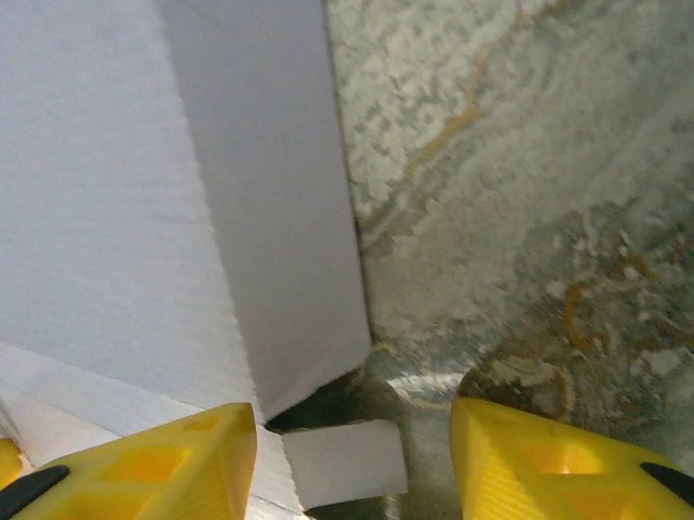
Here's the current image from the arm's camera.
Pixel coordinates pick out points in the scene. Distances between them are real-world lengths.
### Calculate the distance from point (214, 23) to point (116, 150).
About 1.1in

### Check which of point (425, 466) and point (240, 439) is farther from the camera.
Point (425, 466)

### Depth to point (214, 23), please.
About 2.4in

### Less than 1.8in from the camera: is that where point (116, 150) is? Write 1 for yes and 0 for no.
0

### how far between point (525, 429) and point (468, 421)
About 0.4in

